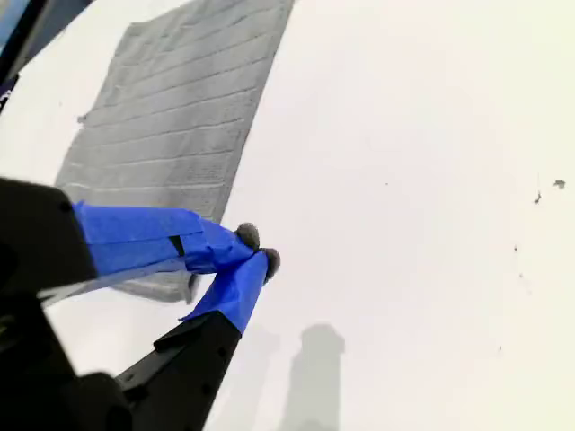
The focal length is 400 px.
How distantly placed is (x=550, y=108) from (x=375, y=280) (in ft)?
0.319

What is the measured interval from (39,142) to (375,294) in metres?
0.553

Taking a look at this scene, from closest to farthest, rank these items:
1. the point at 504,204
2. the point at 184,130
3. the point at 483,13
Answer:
the point at 504,204, the point at 483,13, the point at 184,130

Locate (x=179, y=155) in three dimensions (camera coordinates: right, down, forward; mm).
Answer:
(-87, -46, 317)

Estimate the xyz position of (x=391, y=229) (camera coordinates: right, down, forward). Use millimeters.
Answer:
(45, 7, 182)

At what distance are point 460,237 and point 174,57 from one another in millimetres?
332

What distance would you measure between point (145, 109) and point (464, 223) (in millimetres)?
320

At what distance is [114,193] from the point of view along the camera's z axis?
0.361 metres

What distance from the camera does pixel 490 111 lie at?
17.4 centimetres

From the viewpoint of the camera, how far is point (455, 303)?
15.5cm

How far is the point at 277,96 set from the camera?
0.272m

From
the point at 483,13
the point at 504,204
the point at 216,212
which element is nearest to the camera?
the point at 504,204

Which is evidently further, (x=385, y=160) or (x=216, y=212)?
(x=216, y=212)

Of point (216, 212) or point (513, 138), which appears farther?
point (216, 212)

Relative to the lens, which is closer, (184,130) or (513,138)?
(513,138)

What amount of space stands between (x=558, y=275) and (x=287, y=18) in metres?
0.251

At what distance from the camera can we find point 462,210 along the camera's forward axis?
0.543 feet

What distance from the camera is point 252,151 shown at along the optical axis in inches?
10.42

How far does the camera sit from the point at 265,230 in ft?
0.759

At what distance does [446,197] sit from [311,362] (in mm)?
94

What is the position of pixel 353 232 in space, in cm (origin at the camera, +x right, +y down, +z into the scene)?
(3.0, 0.8, 19.5)

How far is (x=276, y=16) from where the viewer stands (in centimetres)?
31.0

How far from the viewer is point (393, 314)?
0.550ft
